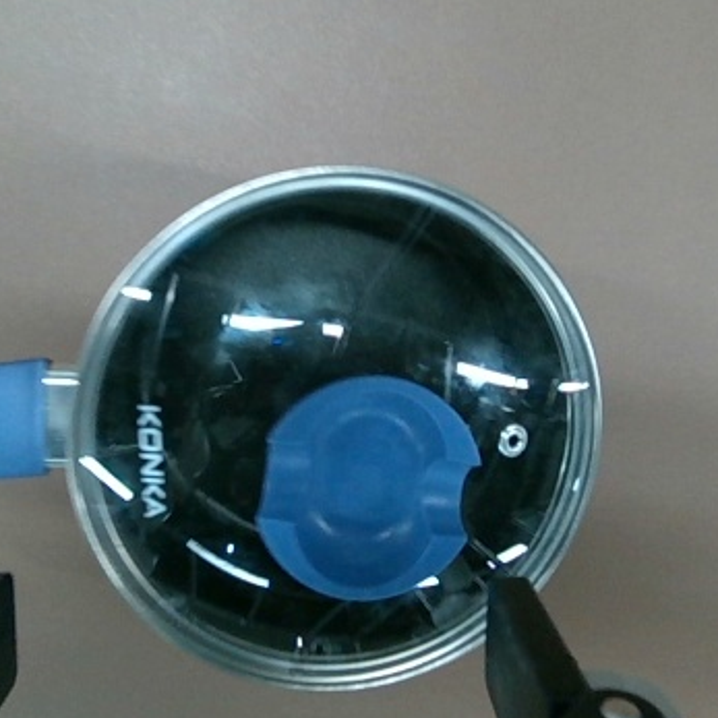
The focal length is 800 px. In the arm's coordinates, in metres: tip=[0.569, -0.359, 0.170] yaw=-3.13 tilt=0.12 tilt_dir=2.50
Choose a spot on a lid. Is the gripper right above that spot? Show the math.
Lid: pixel (336, 425)
Going straight down, the gripper lands at: (244, 447)
Offset right in the picture ≈ 0.024 m
Offset up in the picture ≈ 0.017 m
Picture right, in the arm's axes = (cos(yaw), sin(yaw)) = (cos(-3.13), sin(-3.13)) = (-1.000, -0.012)
Picture up, in the arm's axes = (-sin(yaw), cos(yaw)) = (0.012, -1.000)
Move = offset right × picture right + offset up × picture up = 0.024 × (-1.000, -0.012) + 0.017 × (0.012, -1.000) = (-0.024, -0.017) m
Goal = tip + move = (0.569, -0.359) + (-0.024, -0.017) = (0.545, -0.376) m
Distance to move = √((-0.024)² + (-0.017)²) = 0.029 m
Lined up (within 0.02 m)? 0.029 ≥ 0.02, so no
